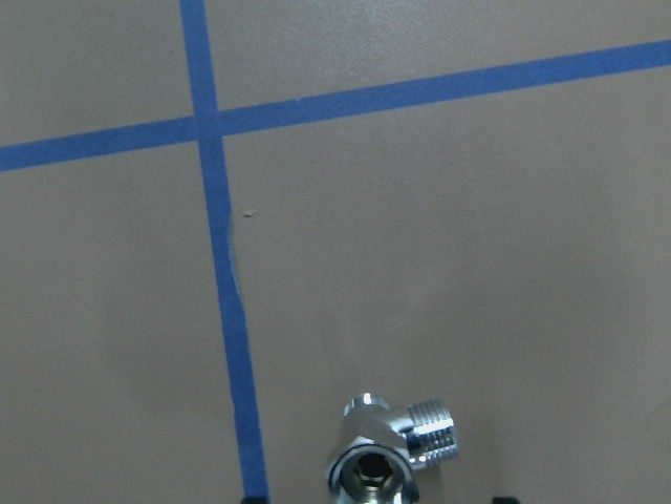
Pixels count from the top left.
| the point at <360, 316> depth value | 7.6 inches |
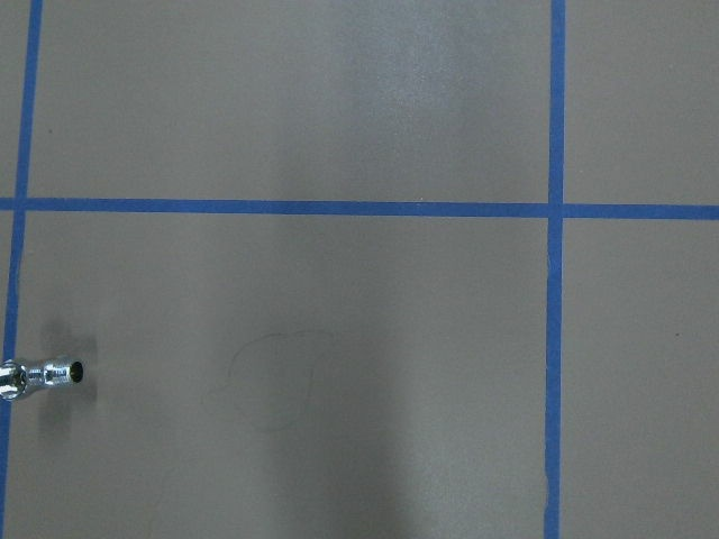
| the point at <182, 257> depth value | 15.3 inches |
